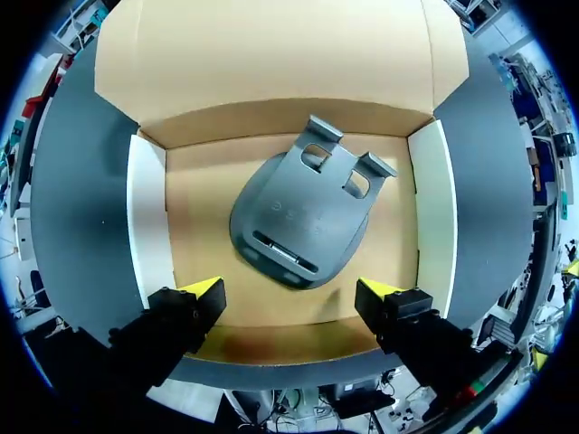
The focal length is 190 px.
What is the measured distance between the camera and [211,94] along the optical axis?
0.08m

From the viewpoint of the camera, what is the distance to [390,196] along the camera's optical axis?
0.12m

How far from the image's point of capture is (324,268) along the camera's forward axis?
10.3cm

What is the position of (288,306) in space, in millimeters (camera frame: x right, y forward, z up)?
(-2, 120, -65)

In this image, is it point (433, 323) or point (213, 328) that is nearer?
point (433, 323)

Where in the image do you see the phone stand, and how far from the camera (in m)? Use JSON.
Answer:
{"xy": [303, 218], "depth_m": 0.101}

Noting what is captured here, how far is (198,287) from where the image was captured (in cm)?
8.5

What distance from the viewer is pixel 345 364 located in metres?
0.13

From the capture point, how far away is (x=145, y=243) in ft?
0.30

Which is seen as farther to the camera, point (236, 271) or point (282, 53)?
point (236, 271)

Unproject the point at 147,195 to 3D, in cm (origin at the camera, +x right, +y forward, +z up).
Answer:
(-9.2, 9.8, 1.1)

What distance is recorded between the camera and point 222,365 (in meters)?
0.12

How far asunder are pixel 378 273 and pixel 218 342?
0.12 metres

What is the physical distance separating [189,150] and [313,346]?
0.502 feet

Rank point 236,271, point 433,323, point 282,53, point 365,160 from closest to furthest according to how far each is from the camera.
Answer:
1. point 433,323
2. point 282,53
3. point 365,160
4. point 236,271

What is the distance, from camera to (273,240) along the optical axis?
0.10m

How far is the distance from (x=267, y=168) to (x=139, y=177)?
0.272 feet

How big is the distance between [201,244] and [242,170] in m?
0.06
